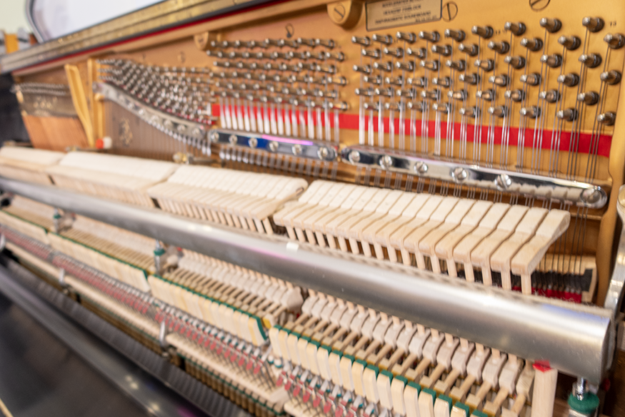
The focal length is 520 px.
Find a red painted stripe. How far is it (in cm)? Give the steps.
Location: (497, 139)
Endpoints: (211, 110), (611, 144)
Apparent span = sqrt((611 - 211)^2 + (144 - 110)^2) = 401 px
True span ≈ 55.4 cm
Distance = focal length * true span / apparent span = 520 * 55.4 / 401 = 71.8 cm
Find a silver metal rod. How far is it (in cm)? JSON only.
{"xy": [372, 285], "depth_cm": 72.6}
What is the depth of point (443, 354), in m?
0.732
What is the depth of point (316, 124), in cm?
98.1
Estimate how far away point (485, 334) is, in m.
0.634
